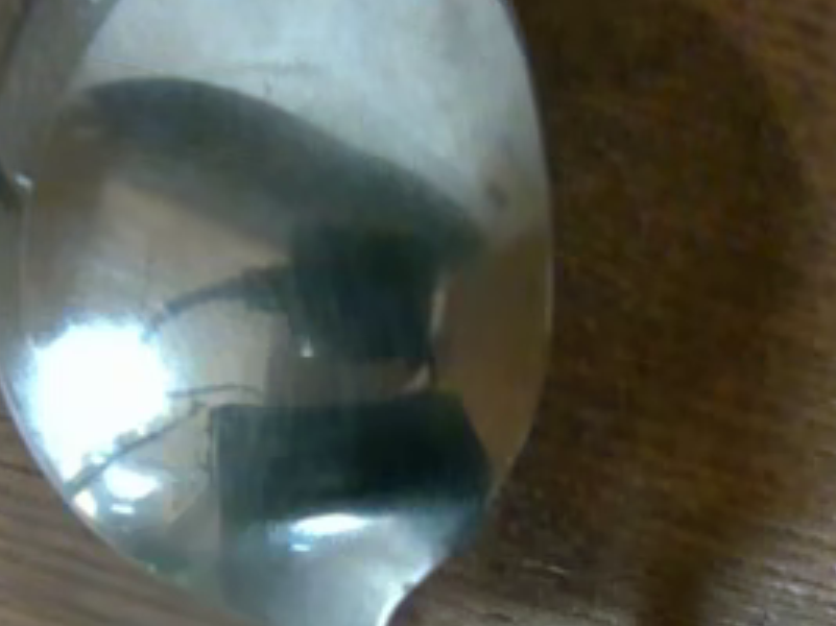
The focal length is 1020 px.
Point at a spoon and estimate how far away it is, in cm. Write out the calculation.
Position in the image: (258, 205)
Endpoints: (17, 417), (530, 417)
Apparent size = 530 - 17 = 513 px
True size: about 3.8 cm
Distance from the camera = focal length * true size / apparent size = 1020 * 3.8 / 513 = 7.6 cm
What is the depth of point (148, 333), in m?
0.071
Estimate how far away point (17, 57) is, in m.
0.072
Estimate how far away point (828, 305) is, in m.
0.087
